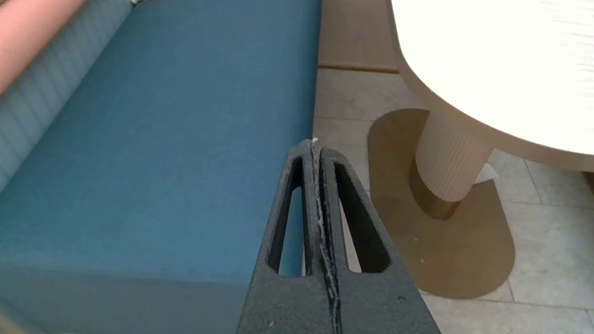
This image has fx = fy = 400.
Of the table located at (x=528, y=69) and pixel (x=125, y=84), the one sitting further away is pixel (x=125, y=84).
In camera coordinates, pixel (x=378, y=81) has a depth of one hundred sixty-seven centimetres.
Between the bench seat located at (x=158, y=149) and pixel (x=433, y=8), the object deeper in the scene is the bench seat located at (x=158, y=149).
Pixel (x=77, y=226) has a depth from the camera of fifty-nine centimetres.
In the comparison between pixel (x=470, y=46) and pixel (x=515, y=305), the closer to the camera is pixel (x=470, y=46).
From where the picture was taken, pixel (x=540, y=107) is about thirty-eight centimetres away.
